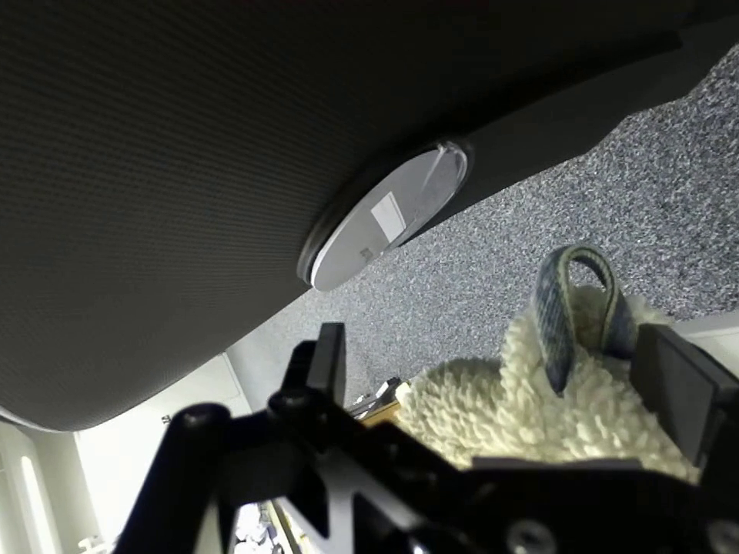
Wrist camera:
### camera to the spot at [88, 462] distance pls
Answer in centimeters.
530.1 cm

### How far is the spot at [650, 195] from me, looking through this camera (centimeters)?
98.7 cm

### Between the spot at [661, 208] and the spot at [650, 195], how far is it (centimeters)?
3.2 cm

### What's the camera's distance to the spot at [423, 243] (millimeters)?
1780 mm

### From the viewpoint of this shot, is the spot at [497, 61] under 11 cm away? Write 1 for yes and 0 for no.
0

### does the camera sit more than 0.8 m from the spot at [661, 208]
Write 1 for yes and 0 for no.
1

